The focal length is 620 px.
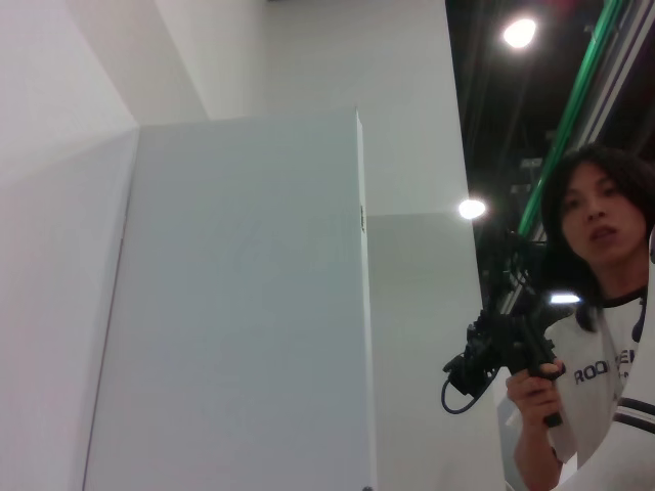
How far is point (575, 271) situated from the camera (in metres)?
1.21

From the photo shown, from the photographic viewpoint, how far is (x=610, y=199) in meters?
1.08

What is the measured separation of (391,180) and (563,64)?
91.55 inches

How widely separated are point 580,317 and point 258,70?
1.46 m

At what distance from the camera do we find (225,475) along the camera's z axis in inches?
31.22

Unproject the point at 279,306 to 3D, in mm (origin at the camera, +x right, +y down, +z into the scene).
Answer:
(-58, 83, 882)

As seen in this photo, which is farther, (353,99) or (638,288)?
(353,99)

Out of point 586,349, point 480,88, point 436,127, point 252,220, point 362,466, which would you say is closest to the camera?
point 362,466

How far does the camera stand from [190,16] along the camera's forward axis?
141.8 centimetres

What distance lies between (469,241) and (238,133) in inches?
44.09

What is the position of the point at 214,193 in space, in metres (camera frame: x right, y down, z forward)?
(-0.167, -0.086, 0.978)

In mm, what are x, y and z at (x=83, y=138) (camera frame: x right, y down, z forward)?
(-325, -151, 862)

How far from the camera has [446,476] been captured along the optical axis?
1.66 metres

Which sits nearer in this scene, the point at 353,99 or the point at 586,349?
the point at 586,349

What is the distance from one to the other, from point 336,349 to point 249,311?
13.6 centimetres

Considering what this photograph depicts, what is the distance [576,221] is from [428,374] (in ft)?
2.63

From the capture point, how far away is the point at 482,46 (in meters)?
3.88

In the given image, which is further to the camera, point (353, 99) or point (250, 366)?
point (353, 99)

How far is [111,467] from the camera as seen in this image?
80.8cm

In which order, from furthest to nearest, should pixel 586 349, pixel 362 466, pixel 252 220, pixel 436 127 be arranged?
1. pixel 436 127
2. pixel 586 349
3. pixel 252 220
4. pixel 362 466

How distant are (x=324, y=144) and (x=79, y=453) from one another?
0.57m

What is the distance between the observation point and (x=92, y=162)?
884 mm

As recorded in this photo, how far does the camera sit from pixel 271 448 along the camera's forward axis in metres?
0.80
